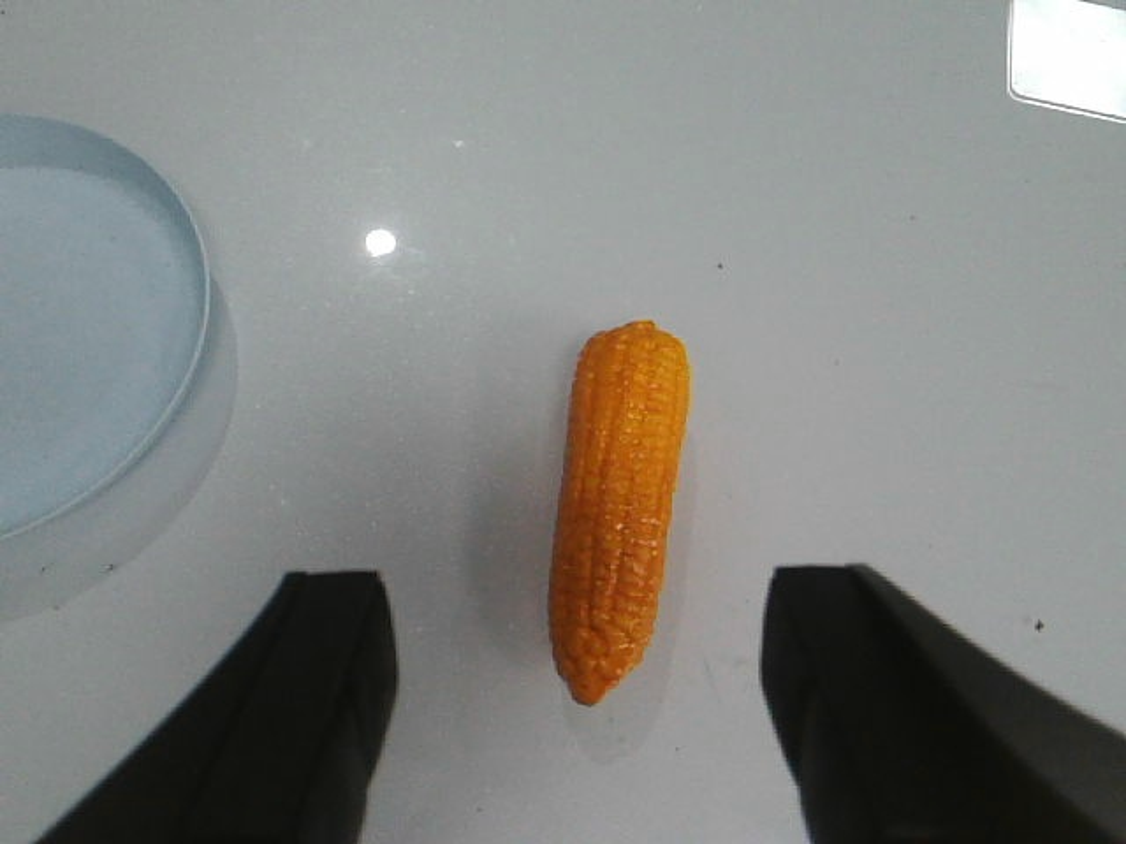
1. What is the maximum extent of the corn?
0.134 metres end to end.
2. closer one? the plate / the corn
The corn is closer to the camera.
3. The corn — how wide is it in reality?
0.038 metres
